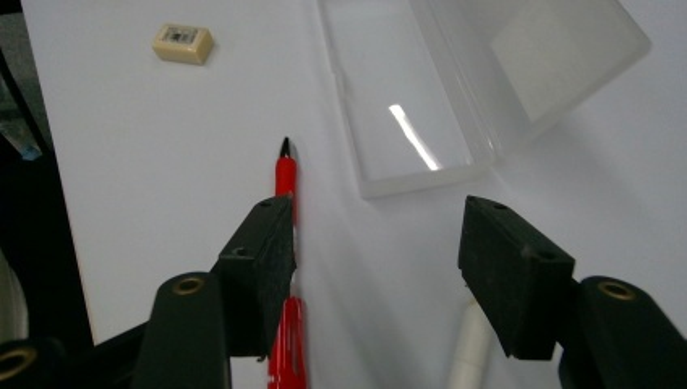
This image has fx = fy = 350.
Which is closer: the surface at <496, 235>, the surface at <248, 20>? Answer in a sentence.
Answer:
The closer one is the surface at <496, 235>.
Distance of the surface at <313, 334> from the lens? Tell me briefly.
Answer:
Close to 6.3 inches.
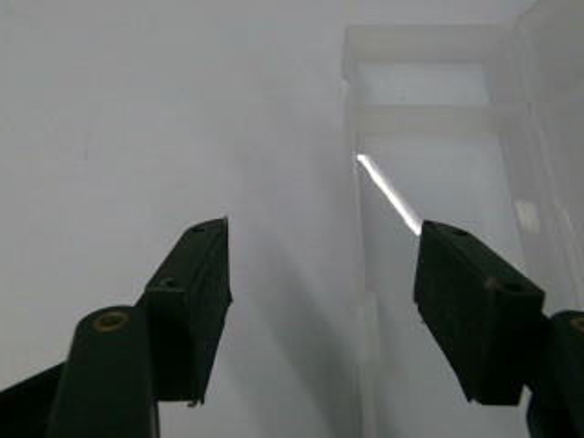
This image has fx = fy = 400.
Which is closer: the surface at <440, 413>, the surface at <283, 73>? Answer in a sentence.
Answer:
The closer one is the surface at <440, 413>.
Distance of the surface at <380, 322> from the lens? Tell me briefly.
Answer:
Close to 5.8 inches.
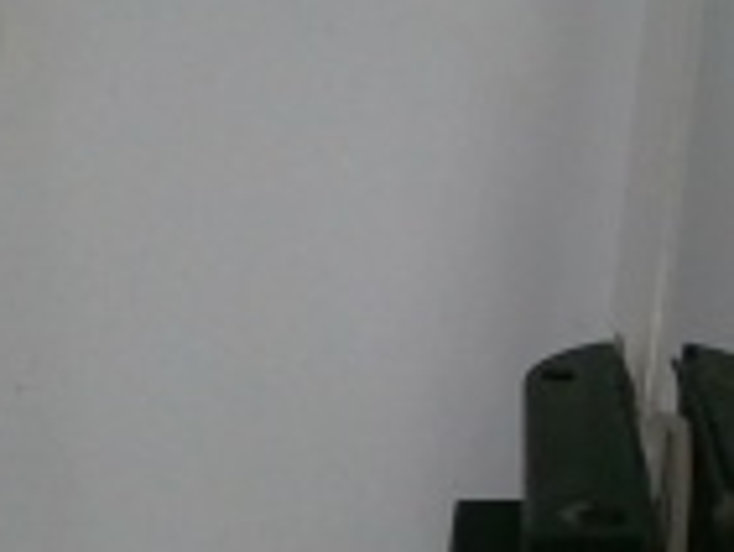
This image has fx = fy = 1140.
Distance of the surface at <590, 320> from the lens? Tell me briefly.
Answer:
Close to 5.1 inches.
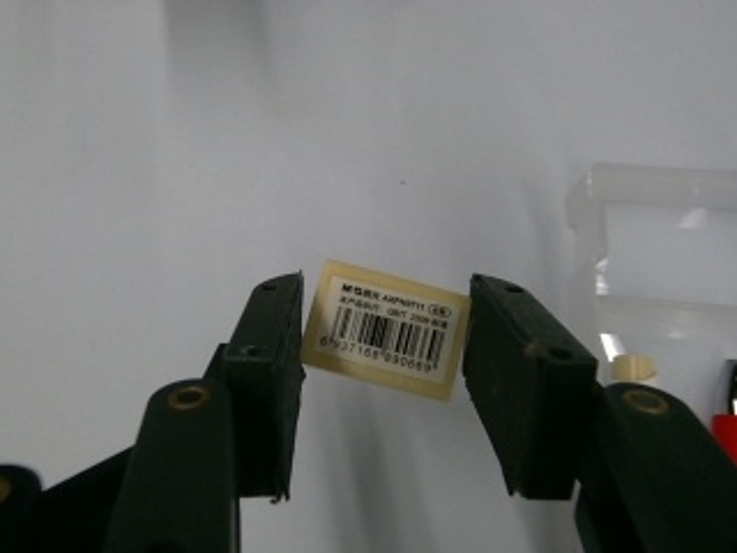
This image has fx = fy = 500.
Distance of the surface at <540, 413> from the lens? Tell me briefly.
Answer:
Close to 2.7 inches.
